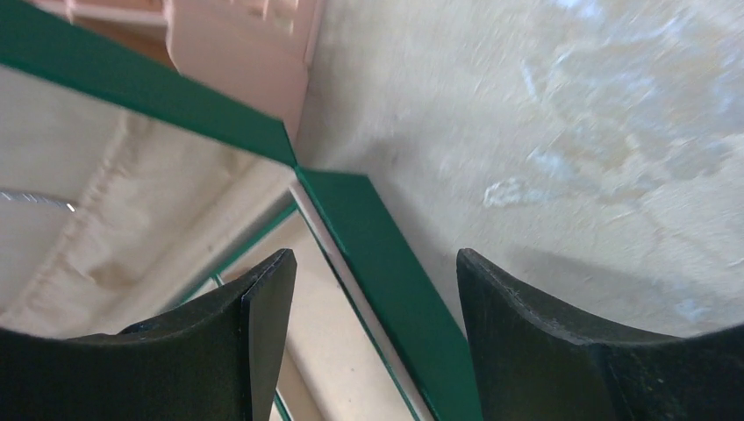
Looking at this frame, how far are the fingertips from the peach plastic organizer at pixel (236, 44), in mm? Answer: ~120 millimetres
